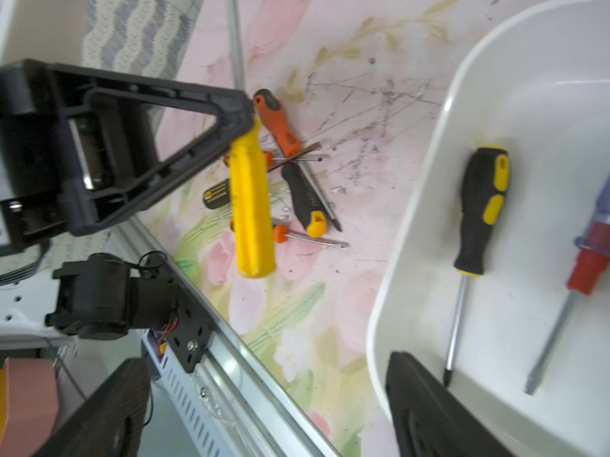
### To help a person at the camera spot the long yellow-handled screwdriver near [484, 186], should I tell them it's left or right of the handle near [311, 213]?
Right

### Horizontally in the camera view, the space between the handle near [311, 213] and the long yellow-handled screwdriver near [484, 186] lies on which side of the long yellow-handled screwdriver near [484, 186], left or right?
Left

